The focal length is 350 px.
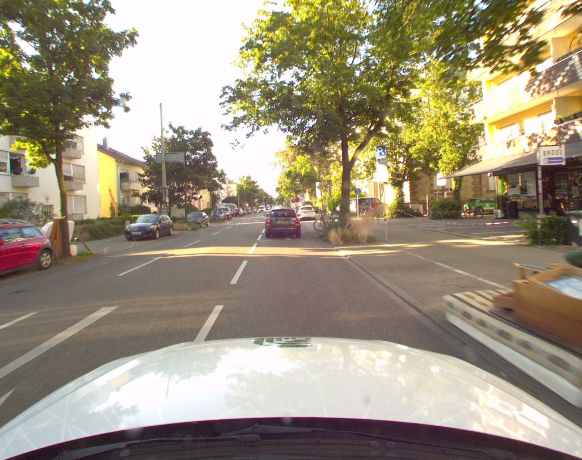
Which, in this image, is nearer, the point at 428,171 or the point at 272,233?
the point at 272,233

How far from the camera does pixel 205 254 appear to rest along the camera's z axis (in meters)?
11.2

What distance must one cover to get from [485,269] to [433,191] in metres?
29.5

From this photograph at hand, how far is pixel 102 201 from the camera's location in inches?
1549

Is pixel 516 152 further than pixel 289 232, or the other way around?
pixel 516 152

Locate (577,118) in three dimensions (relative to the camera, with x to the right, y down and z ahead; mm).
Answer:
(13130, -5077, 16330)

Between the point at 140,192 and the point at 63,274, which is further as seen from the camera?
the point at 140,192

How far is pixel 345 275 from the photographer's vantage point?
762 cm

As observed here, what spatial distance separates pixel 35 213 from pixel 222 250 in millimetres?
22045

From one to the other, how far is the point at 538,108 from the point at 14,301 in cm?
2361

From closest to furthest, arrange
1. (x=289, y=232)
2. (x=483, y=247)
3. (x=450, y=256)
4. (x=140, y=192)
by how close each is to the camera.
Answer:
(x=450, y=256) < (x=483, y=247) < (x=289, y=232) < (x=140, y=192)

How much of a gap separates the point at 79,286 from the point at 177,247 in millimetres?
6964

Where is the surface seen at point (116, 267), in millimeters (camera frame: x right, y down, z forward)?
(-5012, 1045, 9929)

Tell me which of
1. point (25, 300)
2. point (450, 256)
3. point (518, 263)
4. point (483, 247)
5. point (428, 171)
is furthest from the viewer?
point (428, 171)

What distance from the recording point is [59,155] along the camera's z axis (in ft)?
39.7

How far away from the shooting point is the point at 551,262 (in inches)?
161

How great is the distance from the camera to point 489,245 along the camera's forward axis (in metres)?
10.6

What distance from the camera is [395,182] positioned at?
3202 centimetres

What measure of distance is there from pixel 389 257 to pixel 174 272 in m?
5.59

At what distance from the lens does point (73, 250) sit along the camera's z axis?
43.0 feet

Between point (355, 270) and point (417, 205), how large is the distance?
85.1ft

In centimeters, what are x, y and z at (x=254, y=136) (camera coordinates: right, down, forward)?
(-169, -408, 1527)

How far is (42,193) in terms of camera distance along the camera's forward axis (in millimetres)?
26729
